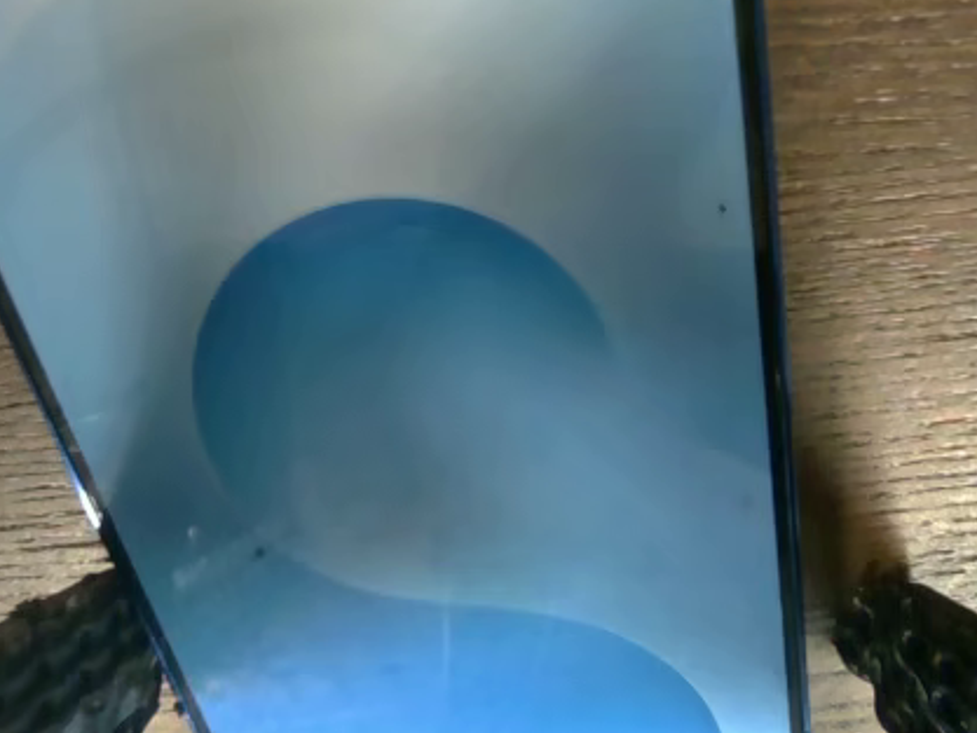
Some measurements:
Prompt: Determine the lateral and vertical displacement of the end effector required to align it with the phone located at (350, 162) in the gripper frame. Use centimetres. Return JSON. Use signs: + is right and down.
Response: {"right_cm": -1.7, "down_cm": -5.6}

